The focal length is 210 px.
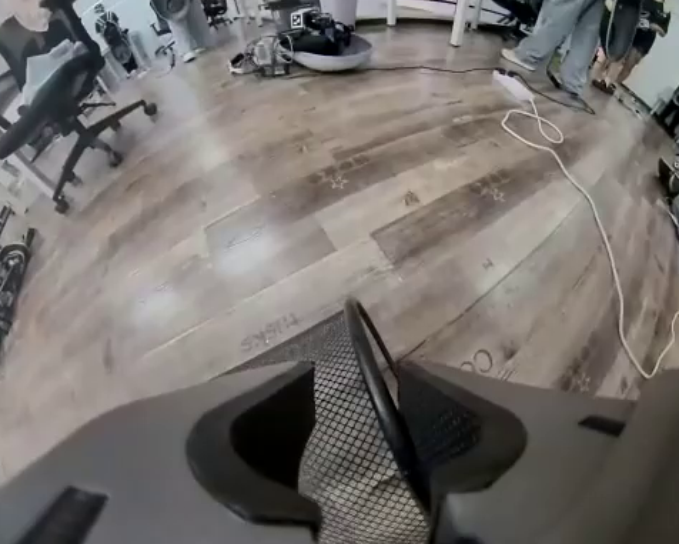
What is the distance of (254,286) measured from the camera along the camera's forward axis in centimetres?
36.8

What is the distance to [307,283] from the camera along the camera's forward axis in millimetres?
361

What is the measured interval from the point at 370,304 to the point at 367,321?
1.09 inches

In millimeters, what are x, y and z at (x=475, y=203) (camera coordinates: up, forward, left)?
(141, 387, -286)

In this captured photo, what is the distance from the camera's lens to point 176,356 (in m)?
0.334

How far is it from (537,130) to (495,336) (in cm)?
75.1

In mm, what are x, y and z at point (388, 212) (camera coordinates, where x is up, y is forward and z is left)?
(115, 396, -94)

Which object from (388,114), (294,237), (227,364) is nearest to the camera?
(227,364)

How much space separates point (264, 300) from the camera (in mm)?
357

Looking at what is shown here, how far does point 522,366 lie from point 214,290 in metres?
0.548

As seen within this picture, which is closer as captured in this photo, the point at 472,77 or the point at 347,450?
the point at 347,450

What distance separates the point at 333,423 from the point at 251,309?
21.7cm

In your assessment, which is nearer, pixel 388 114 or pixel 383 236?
pixel 383 236

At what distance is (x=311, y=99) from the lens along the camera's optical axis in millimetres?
586

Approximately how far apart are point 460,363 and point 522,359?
11.8 cm

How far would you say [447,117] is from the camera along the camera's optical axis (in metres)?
0.504

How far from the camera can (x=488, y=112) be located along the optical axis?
51.5 centimetres

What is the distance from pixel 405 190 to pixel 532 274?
0.305 m

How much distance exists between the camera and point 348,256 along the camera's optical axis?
0.371 meters

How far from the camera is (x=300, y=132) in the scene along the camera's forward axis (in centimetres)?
51.7

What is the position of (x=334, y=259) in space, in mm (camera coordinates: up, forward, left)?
(22, 372, 9)

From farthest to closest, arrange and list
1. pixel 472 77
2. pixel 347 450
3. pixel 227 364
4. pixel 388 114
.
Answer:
pixel 472 77 > pixel 388 114 > pixel 227 364 > pixel 347 450
